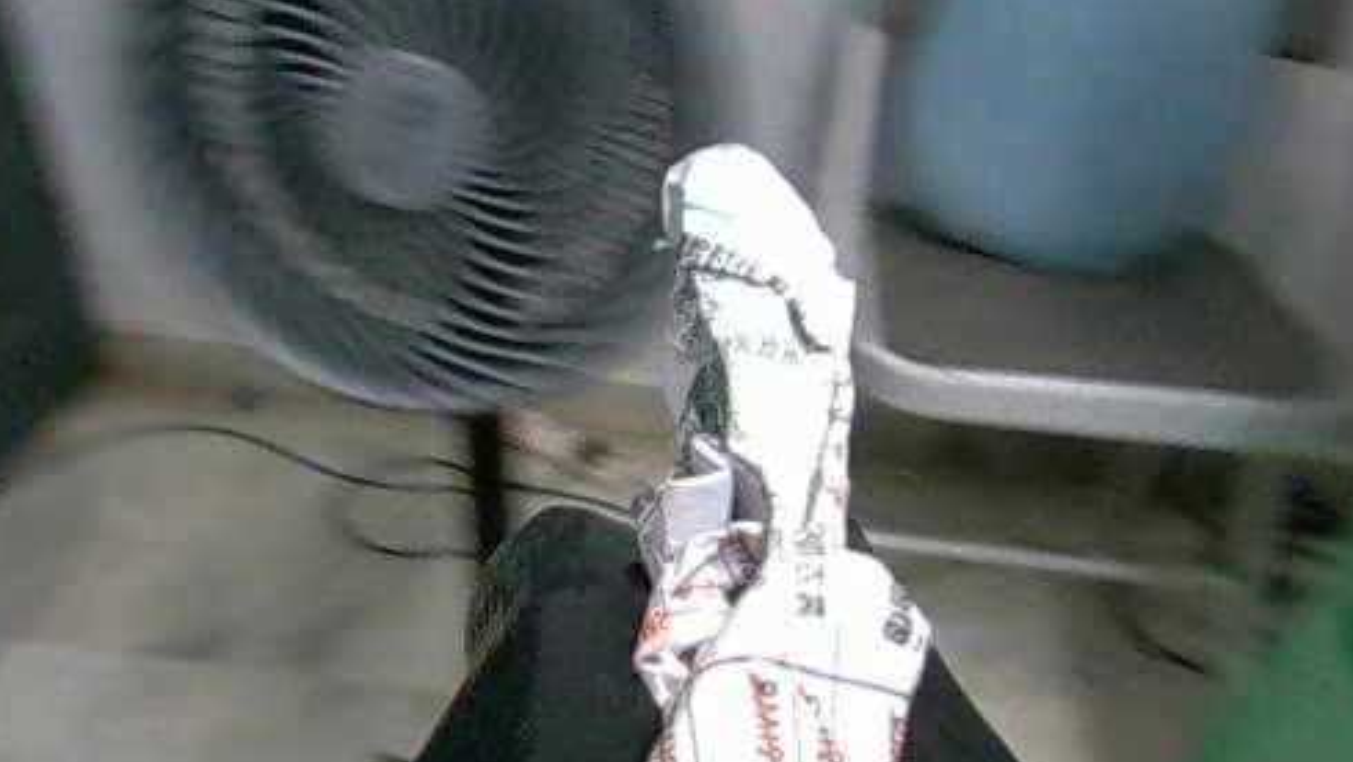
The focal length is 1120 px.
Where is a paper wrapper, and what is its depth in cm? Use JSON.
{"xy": [780, 652], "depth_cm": 6.3}
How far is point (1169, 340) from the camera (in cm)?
86.2
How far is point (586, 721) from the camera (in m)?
0.063
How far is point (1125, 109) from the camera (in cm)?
90.0
